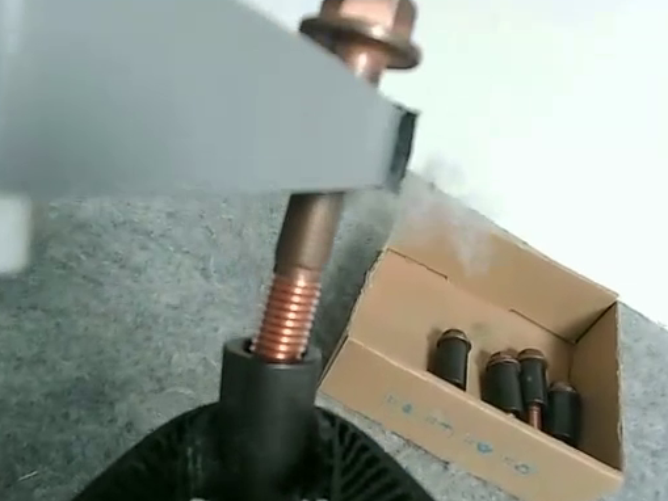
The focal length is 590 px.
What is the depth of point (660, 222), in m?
0.439
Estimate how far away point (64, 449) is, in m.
0.266
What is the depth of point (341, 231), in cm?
43.9
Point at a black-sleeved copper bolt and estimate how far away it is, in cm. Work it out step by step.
Location: (453, 348)
Edges: (434, 354), (466, 360)
Apparent span = √((466 - 434)² + (360 - 354)²) = 33 px
Real span ≈ 2.0 cm
Depth = focal length · real span / apparent span = 590 · 2.0 / 33 = 35.8 cm
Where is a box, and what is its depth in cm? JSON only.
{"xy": [499, 291], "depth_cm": 41.5}
